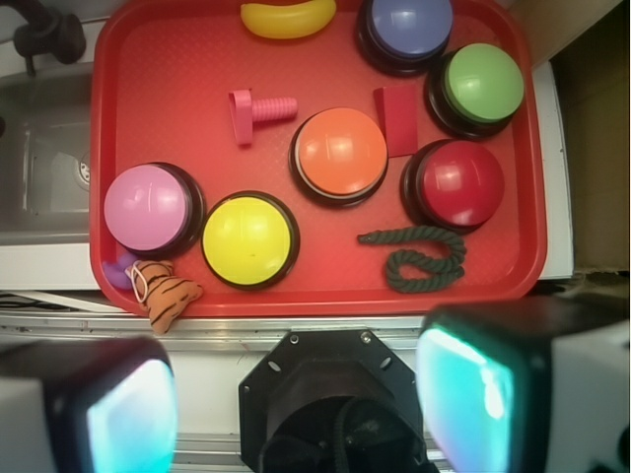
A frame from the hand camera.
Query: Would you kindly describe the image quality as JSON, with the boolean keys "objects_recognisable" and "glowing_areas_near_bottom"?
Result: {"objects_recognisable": true, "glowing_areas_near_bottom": true}
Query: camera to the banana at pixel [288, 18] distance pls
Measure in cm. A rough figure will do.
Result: Approx. 28 cm.
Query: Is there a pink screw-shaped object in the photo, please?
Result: Yes, there is.
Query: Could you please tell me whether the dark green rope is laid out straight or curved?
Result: The dark green rope is curved into a winding shape.
